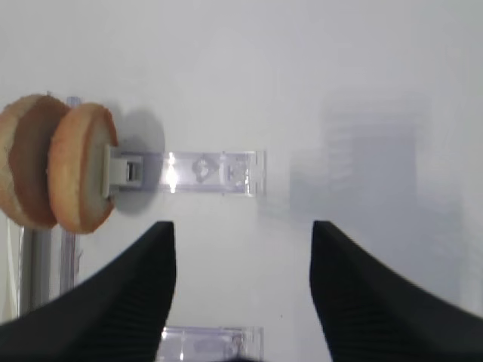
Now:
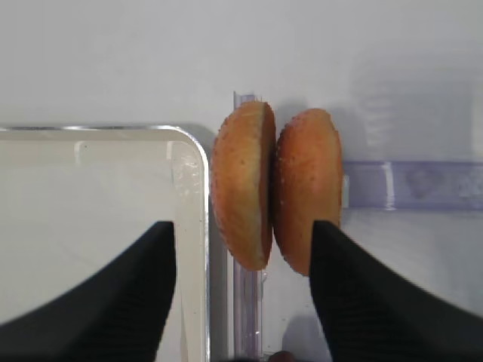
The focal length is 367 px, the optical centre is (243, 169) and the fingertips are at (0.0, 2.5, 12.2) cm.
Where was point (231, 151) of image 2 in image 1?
out of view
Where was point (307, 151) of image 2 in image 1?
[63, 130]
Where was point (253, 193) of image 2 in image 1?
[5, 155]
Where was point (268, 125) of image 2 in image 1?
[44, 112]
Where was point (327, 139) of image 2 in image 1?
[81, 121]
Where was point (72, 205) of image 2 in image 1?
out of view
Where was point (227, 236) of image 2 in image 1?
out of view
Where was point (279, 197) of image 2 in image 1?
[46, 167]
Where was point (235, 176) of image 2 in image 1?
out of view
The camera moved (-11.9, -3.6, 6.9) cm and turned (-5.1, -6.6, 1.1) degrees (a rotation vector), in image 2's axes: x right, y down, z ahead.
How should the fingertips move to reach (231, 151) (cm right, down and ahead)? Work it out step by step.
Same point in image 1: out of view, so can't triangulate
Estimated depth ~ 17.1 cm
Right of the camera = (x - centre x) * depth / focal length = (231 - 243) * 17.1 / 367 = -0.6 cm
Down from the camera = (y - centre y) * depth / focal length = (151 - 169) * 17.1 / 367 = -0.8 cm
From the fingertips = (right, down, depth) - fingertips = (-0.6, -0.8, 17.1) - (0.0, 2.5, 12.2) = (-0.6, -3.3, 4.9) cm
Between the fingers? no
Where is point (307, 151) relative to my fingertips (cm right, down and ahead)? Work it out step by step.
Same point in image 1: (63, 130)
Lens distortion: small
With the camera's turn undone = (63, 130) rotated by (5.1, 6.6, -1.1) degrees = (110, 102)
Disparity in x = 110 - 307 = -197 px
Pixels from centre = 110 - 243 = -133 px
Depth = (focal length * move right - pixels from centre * move ahead) / disparity = (367 * (-11.9) - (-133) * 6.9) / (-197) = (-4367.3 - (-917.7)) / (-197) = -3449.6 / (-197) = 17.5 cm
Right of the camera = (x - centre x) * depth / focal length = (307 - 243) * 17.5 / 367 = 3.1 cm
Down from the camera = (y - centre y) * depth / focal length = (151 - 169) * 17.5 / 367 = -0.9 cm
From the fingertips = (right, down, depth) - fingertips = (3.1, -0.9, 17.5) - (0.0, 2.5, 12.2) = (3.1, -3.4, 5.3) cm
Between the fingers? no
